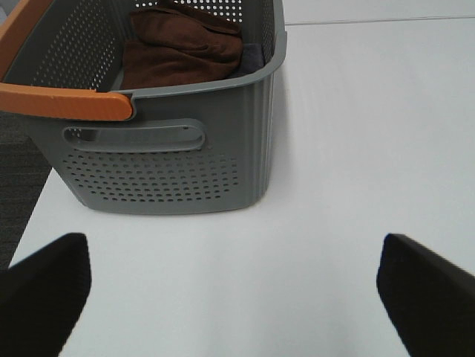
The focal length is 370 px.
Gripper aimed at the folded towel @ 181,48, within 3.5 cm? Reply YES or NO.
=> NO
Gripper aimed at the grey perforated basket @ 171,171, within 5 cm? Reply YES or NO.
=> NO
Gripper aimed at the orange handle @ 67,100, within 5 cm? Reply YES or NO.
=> NO
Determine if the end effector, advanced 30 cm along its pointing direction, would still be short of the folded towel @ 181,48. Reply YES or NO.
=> YES
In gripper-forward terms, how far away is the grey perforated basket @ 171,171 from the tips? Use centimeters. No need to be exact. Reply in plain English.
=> Measured along the approach axis, the fingertips are short of the grey perforated basket @ 171,171 by 20 cm.
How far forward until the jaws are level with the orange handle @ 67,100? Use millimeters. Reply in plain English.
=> The gripper's remaining advance to be level with the orange handle @ 67,100 is 151 mm.
